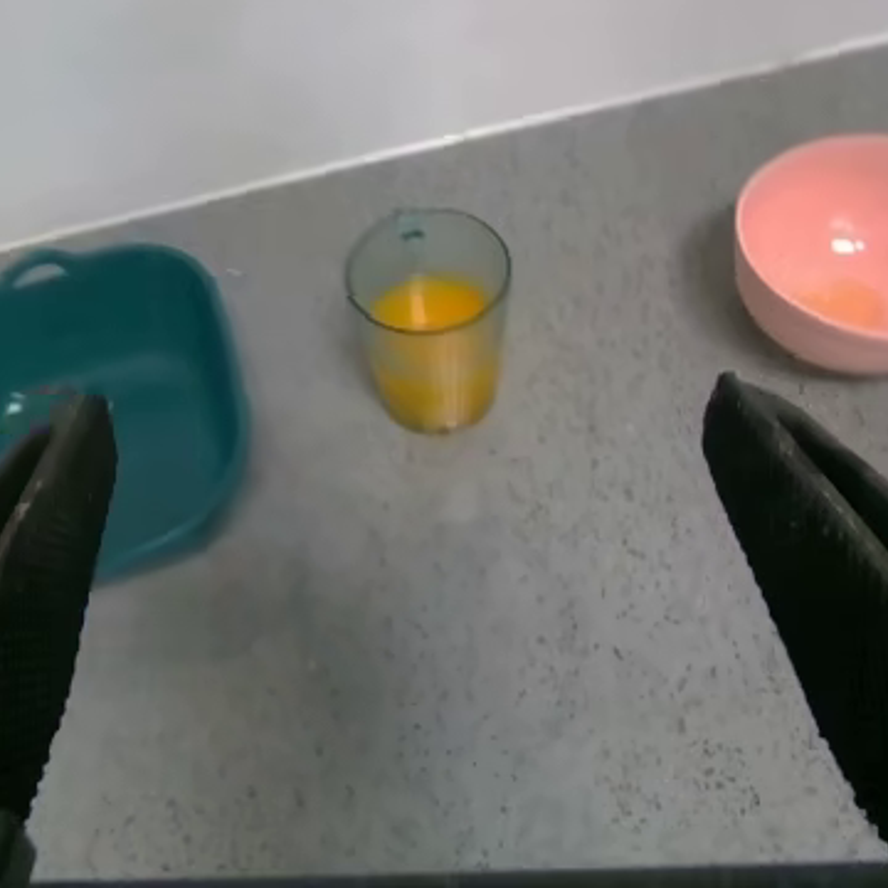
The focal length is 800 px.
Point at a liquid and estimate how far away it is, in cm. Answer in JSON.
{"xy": [432, 368], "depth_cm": 40.8}
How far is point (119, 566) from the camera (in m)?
0.390
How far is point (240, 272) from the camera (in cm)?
57.0
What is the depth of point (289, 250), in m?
0.573
